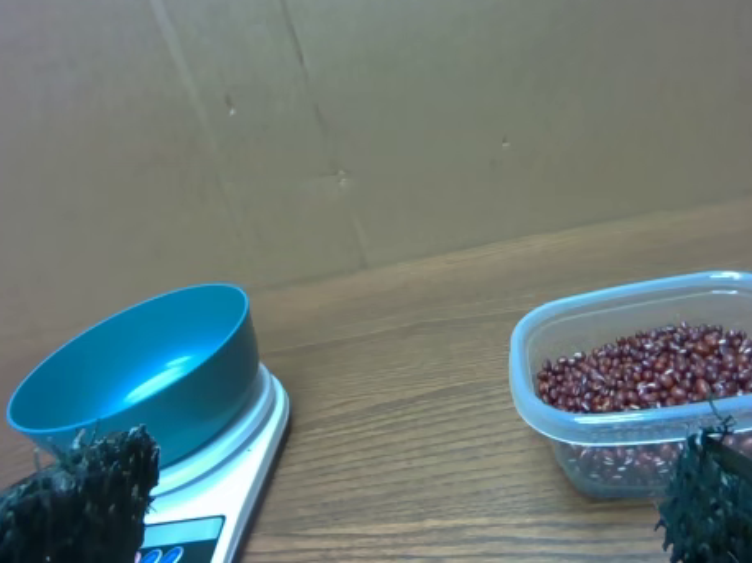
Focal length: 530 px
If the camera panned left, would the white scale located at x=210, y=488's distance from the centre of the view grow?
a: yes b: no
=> b
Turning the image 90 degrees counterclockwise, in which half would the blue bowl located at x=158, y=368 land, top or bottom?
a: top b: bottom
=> b
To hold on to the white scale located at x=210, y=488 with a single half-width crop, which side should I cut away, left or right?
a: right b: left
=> a
